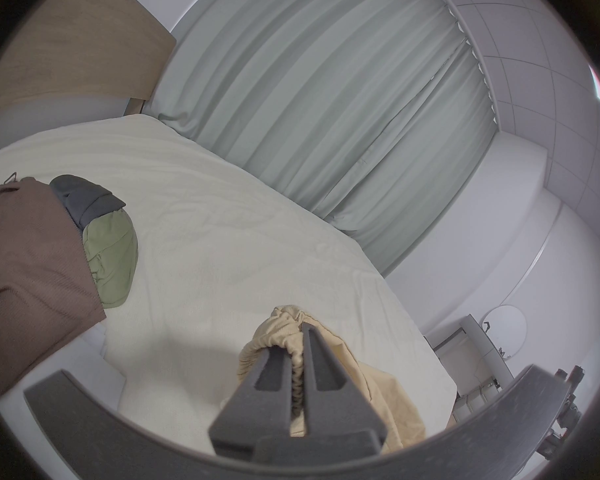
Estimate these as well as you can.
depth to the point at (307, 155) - 1077 millimetres
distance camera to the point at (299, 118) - 922 millimetres
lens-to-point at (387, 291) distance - 1040 millimetres
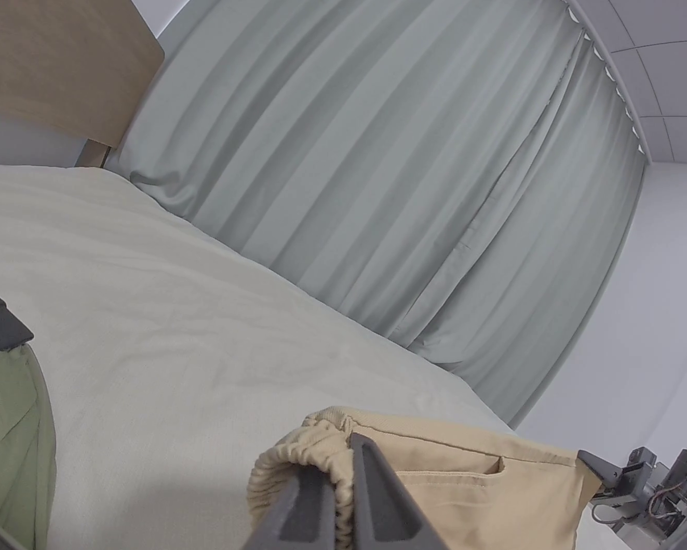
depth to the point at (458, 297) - 1299 millimetres
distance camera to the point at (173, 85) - 718 millimetres
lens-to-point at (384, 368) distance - 735 millimetres
